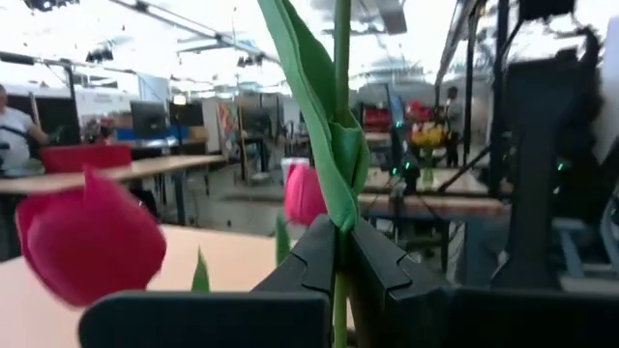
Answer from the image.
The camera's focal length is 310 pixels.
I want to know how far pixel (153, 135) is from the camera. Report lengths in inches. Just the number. 144.6
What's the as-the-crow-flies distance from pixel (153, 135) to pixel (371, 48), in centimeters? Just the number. 334.1
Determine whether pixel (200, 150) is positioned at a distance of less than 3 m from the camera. No
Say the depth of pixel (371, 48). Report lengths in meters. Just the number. 4.775
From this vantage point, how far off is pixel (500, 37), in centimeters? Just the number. 132.9
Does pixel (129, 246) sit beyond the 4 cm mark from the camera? Yes
